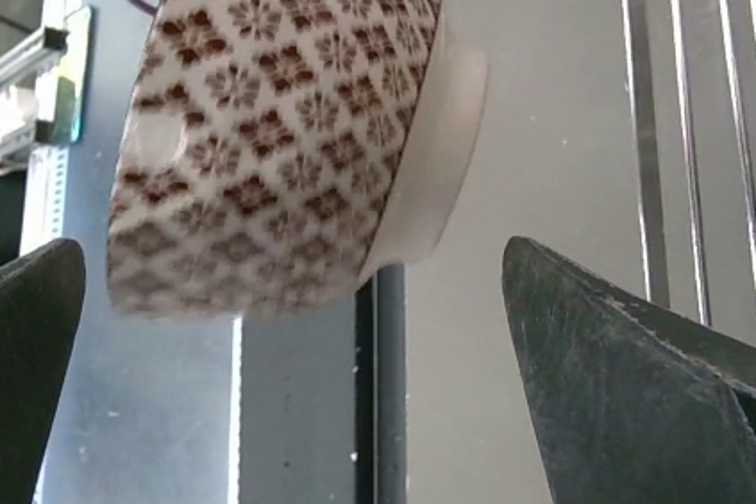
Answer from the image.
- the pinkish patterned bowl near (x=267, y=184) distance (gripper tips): 32 millimetres
